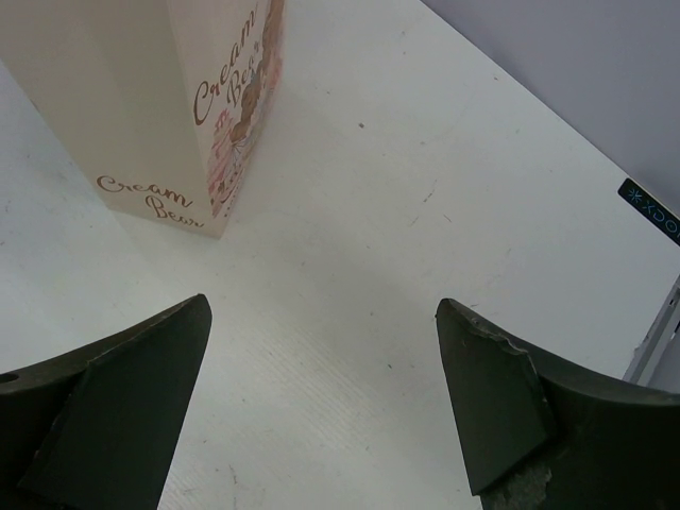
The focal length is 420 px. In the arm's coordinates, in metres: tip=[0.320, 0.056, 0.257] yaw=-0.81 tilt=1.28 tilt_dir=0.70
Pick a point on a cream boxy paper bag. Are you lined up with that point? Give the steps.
Cream boxy paper bag: pixel (154, 89)
Where the gripper would land if it went straight down: (280, 380)
Offset right in the image: about -0.088 m
Offset up in the image: about 0.127 m
Image right, in the arm's axes = (cos(yaw), sin(yaw)) = (cos(-0.81), sin(-0.81)) = (0.689, -0.724)
Image up, in the arm's axes = (-sin(yaw), cos(yaw)) = (0.724, 0.689)
Move = offset right * image right + offset up * image up = -0.088 * (0.689, -0.724) + 0.127 * (0.724, 0.689) = (0.031, 0.151) m
Goal = tip + move = (0.320, 0.056) + (0.031, 0.151) = (0.351, 0.207) m
Distance to move = sqrt(0.031^2 + 0.151^2) = 0.154 m
Lined up (within 0.02 m)? 0.154 >= 0.02, so no
